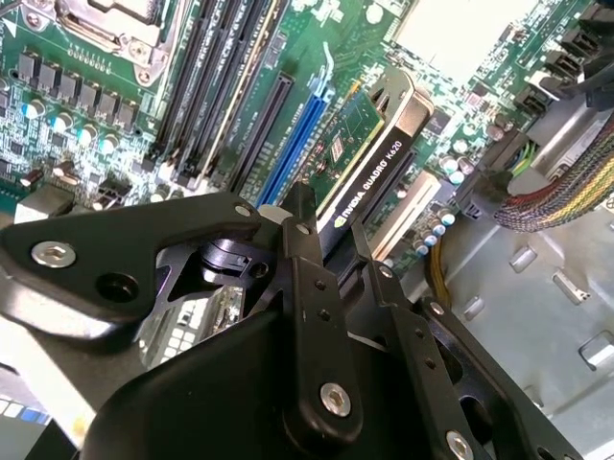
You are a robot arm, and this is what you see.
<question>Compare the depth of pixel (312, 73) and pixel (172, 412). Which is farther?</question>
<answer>Pixel (312, 73)</answer>
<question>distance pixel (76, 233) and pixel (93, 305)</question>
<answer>1.8 centimeters</answer>
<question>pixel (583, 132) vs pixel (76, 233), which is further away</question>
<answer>Pixel (583, 132)</answer>
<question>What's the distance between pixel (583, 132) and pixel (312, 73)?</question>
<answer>14.1 centimeters</answer>
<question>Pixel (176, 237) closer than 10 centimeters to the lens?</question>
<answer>Yes</answer>
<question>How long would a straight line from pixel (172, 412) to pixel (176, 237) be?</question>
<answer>4.0 centimeters</answer>
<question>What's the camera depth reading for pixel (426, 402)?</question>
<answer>7.1 centimeters</answer>
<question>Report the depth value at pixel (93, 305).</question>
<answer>6.0 centimeters</answer>
